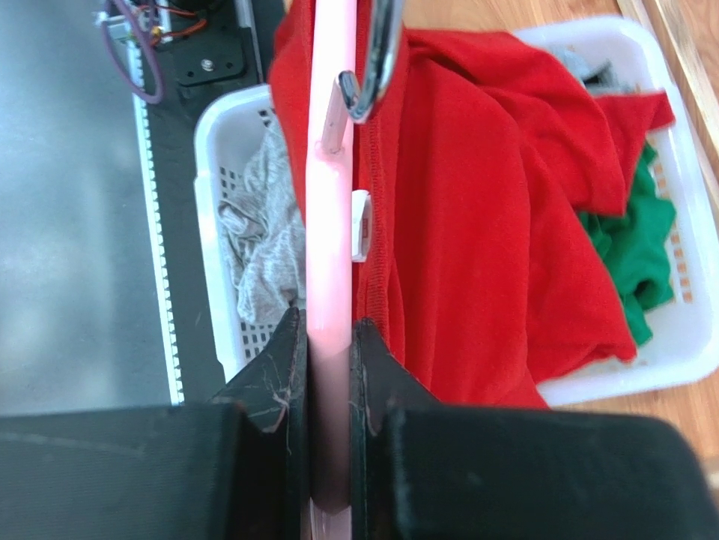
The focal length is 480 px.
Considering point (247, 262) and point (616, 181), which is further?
point (247, 262)

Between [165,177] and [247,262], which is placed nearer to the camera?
[247,262]

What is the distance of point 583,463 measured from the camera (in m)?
0.033

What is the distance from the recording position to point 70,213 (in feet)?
1.523

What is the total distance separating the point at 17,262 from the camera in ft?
1.516

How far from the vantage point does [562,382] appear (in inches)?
13.08

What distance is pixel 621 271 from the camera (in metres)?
0.326

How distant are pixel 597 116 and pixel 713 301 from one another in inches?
5.71

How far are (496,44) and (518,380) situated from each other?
221mm

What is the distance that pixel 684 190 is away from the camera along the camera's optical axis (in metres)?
0.336

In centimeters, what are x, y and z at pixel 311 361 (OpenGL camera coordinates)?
(-1.0, -1.9, -10.2)

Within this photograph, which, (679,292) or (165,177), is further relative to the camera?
(165,177)

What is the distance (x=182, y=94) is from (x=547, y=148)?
34.3 centimetres

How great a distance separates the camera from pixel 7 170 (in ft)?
1.552

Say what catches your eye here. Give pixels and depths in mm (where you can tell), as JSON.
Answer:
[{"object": "metal hook", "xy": [378, 62]}, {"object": "small green garment", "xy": [635, 241], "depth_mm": 325}, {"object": "shirt", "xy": [494, 225], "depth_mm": 302}]

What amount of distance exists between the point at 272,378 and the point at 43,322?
466 millimetres

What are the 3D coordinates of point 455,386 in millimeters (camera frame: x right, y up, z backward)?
(55, -67, -282)

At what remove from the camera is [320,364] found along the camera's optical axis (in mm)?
99
